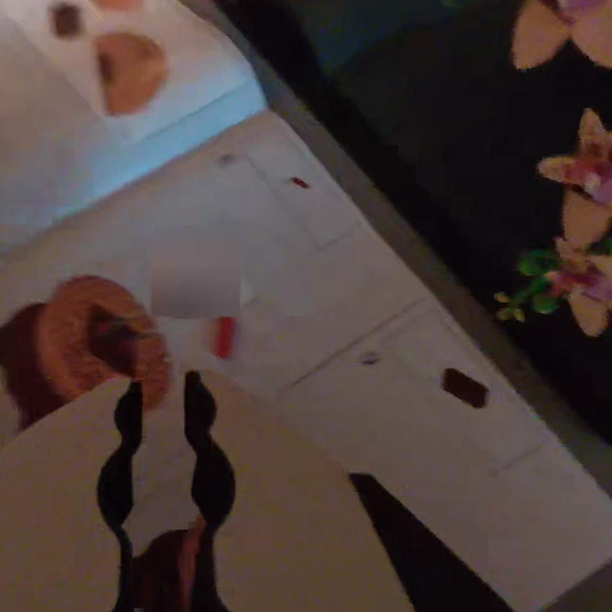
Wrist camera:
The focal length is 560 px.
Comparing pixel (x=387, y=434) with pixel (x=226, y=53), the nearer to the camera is pixel (x=387, y=434).
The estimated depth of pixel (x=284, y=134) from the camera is 237 millimeters.
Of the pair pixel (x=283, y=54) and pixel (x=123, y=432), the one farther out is pixel (x=283, y=54).
